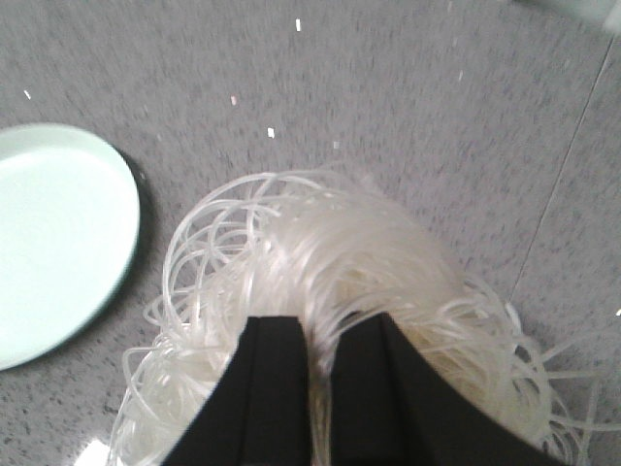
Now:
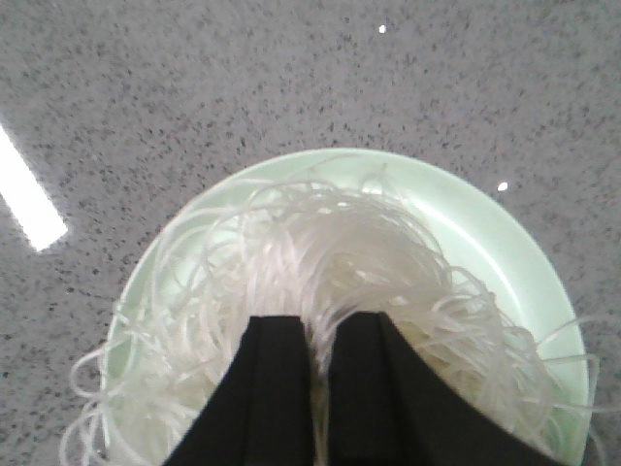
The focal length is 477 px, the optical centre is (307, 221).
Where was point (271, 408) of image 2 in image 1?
on the gripper
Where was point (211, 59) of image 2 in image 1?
out of view
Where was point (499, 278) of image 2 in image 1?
[106, 176]
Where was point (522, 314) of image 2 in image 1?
[117, 189]
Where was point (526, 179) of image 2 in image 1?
[127, 120]
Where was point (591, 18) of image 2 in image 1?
[167, 14]
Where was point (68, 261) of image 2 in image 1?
out of view
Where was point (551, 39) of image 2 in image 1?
[143, 34]
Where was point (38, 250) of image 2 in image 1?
out of view
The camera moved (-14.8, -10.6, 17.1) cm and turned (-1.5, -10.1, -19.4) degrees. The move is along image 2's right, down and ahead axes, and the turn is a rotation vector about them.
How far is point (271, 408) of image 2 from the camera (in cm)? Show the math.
In image 1: it moves with the camera, so can't triangulate
Depth ≈ 7.7 cm
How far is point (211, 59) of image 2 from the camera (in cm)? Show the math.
In image 1: out of view, so can't triangulate
Depth ≈ 29.1 cm
